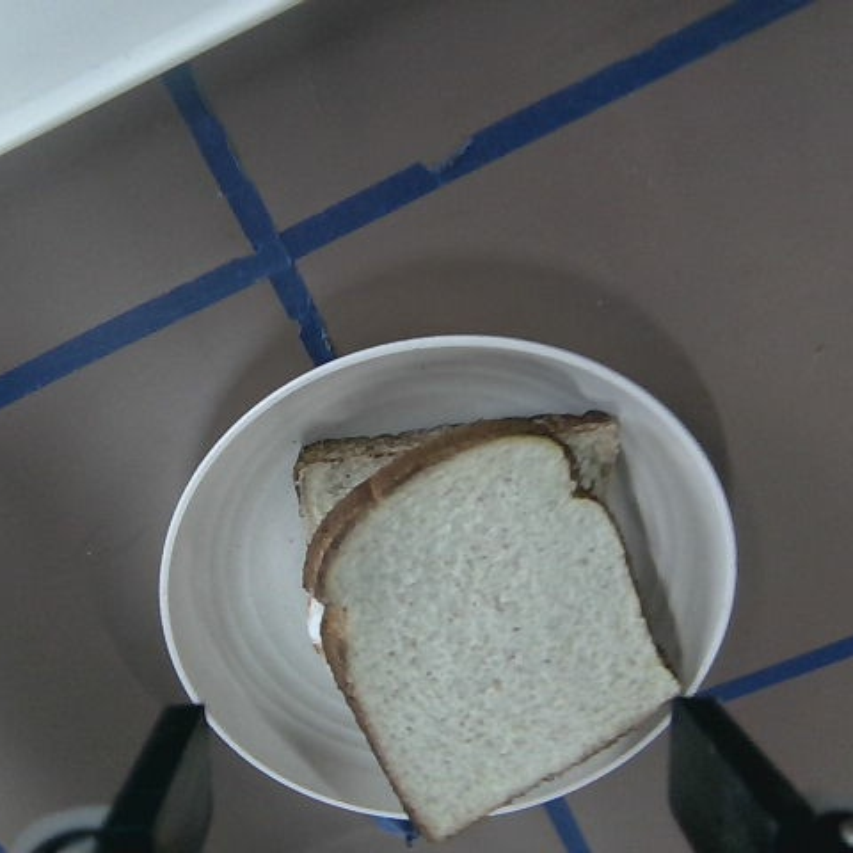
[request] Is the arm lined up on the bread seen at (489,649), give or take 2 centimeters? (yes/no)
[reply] No.
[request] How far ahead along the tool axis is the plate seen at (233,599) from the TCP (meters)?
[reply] 0.148 meters.
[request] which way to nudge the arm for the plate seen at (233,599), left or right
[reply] Left.
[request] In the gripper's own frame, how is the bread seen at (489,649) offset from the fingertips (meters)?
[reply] 0.026 meters right, 0.026 meters down, 0.111 meters forward.
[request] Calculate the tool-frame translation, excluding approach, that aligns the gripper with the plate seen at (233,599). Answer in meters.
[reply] 0.065 meters left, 0.020 meters down.
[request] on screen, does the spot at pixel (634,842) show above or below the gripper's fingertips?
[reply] Below.
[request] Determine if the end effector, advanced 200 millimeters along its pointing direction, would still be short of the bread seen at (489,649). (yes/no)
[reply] No.
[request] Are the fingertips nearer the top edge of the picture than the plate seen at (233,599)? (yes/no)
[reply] No.
